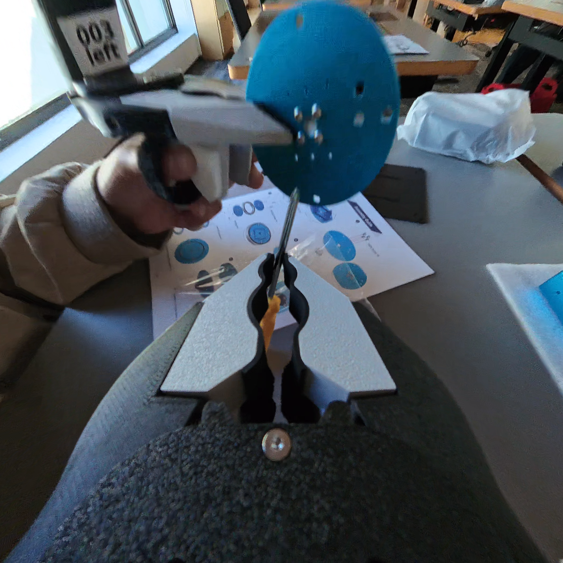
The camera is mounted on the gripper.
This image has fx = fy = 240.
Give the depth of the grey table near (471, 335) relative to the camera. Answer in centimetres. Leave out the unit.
20.9
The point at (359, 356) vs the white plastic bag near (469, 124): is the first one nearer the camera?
Yes
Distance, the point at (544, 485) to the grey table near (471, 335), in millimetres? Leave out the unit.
101
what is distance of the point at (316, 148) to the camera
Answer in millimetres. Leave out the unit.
119
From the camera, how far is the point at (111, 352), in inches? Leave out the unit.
8.3
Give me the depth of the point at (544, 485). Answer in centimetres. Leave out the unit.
15.0
